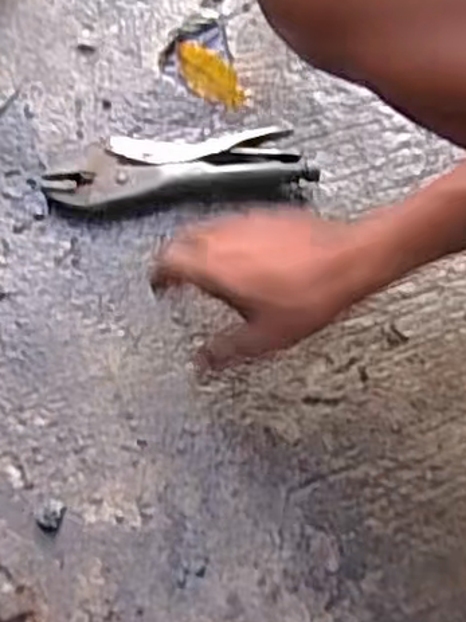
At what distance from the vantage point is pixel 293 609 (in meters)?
0.543

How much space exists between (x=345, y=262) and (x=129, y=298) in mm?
228

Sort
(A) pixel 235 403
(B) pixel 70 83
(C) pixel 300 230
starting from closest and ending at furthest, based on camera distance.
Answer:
(C) pixel 300 230 < (A) pixel 235 403 < (B) pixel 70 83

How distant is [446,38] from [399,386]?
25.6cm

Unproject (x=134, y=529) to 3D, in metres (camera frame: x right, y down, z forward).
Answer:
(-0.064, 0.142, 0.566)

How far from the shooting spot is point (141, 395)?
610 mm

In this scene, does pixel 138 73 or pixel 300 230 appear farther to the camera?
pixel 138 73

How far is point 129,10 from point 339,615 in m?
0.528

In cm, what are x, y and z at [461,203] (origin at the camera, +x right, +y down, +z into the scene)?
(10.9, -5.1, 42.0)

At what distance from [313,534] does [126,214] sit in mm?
275

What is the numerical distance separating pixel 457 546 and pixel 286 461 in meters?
0.123

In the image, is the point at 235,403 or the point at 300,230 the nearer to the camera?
the point at 300,230

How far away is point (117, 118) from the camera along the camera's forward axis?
0.714 m

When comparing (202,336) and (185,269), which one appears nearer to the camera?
(185,269)

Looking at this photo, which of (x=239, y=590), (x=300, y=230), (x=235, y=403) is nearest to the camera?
(x=300, y=230)

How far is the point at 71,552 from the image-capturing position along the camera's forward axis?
1.832ft

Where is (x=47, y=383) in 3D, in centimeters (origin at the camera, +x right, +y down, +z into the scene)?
(-13.0, 5.1, 61.1)

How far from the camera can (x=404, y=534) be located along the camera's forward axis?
573 millimetres

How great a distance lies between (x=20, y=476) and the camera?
0.581 m

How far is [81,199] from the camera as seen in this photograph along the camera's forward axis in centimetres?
66.4

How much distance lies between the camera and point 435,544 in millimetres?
572

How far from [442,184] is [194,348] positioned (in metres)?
0.253

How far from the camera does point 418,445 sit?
60.7cm
